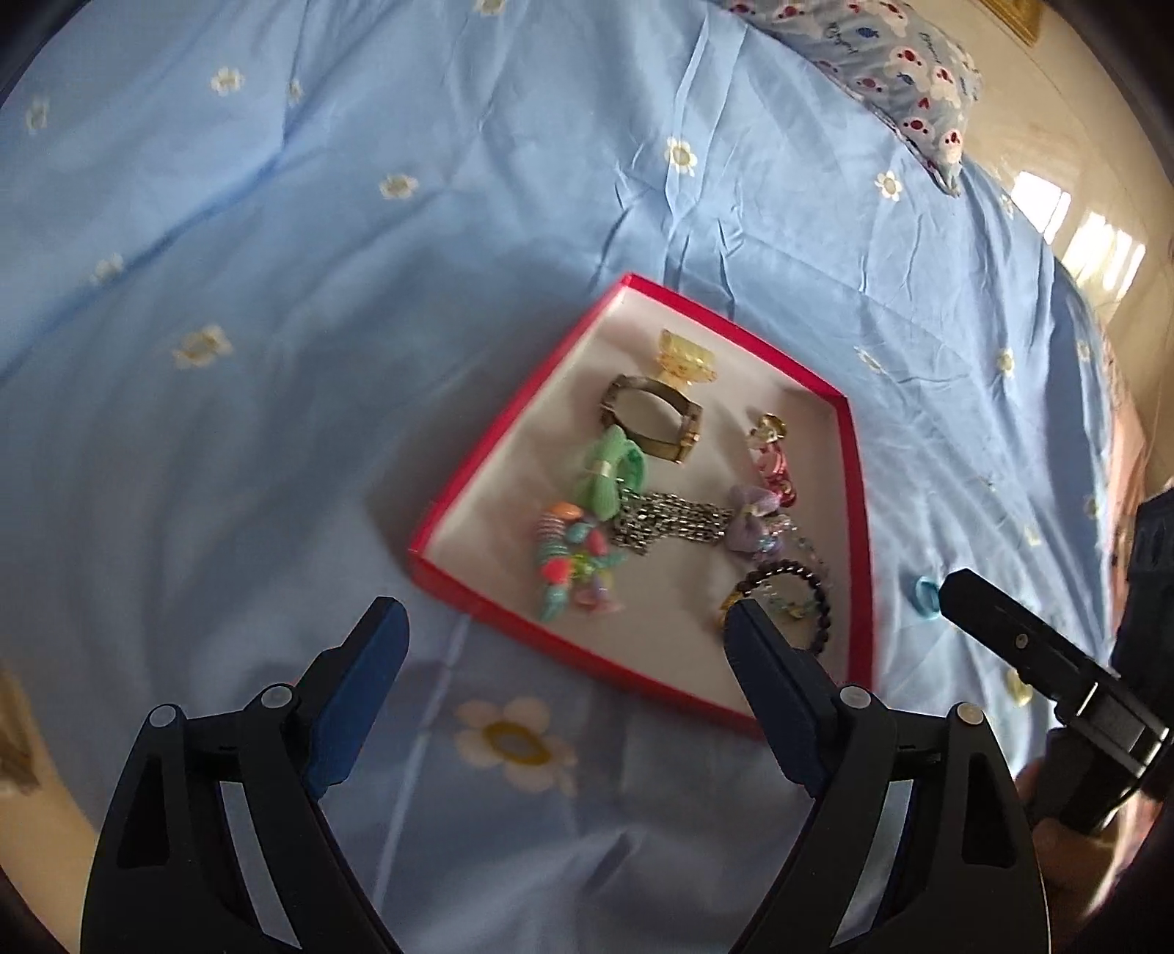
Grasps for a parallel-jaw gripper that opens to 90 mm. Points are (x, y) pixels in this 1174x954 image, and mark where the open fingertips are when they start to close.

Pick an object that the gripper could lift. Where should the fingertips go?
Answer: [[562, 474], [632, 498]]

